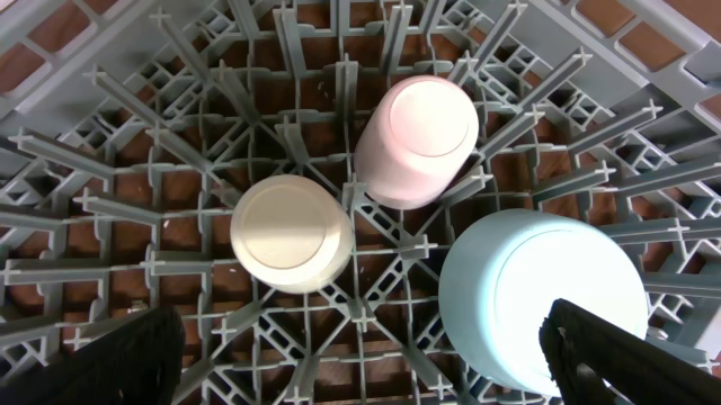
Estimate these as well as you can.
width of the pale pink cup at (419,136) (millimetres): 57
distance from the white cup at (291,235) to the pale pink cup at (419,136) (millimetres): 87
